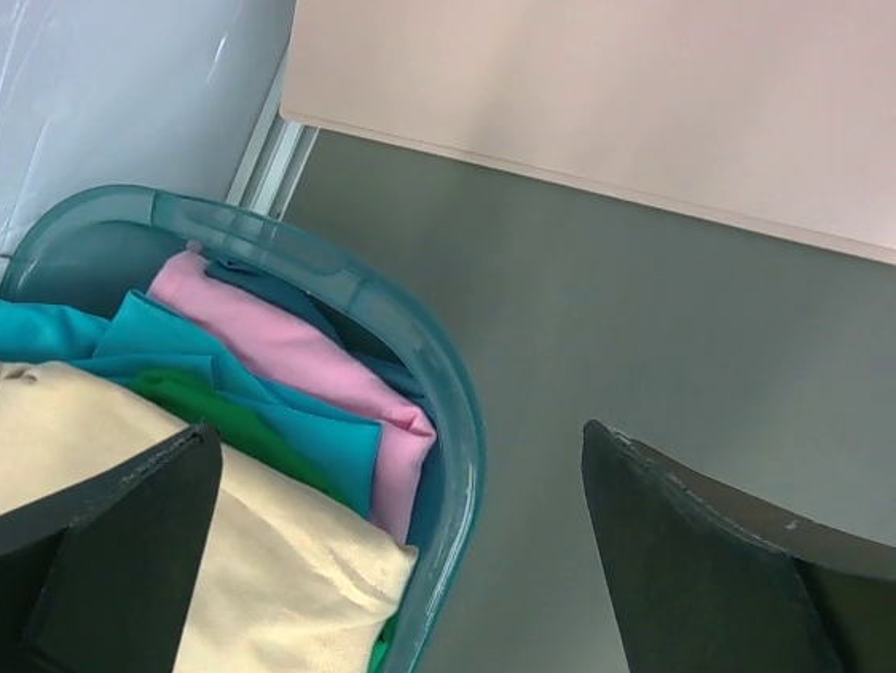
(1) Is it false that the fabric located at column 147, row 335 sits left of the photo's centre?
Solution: no
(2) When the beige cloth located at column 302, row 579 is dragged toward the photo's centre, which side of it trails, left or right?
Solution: left
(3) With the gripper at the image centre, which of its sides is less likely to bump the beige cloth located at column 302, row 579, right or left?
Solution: right
